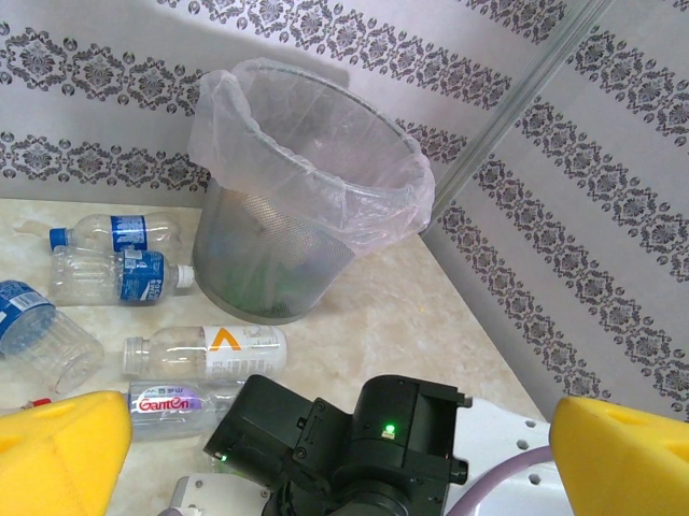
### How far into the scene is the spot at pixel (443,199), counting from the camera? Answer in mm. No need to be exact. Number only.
966

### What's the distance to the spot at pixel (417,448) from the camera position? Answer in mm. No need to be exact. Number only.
232

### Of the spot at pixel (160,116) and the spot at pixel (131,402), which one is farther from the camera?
spot at pixel (160,116)

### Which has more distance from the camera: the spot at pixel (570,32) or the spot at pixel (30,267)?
spot at pixel (570,32)

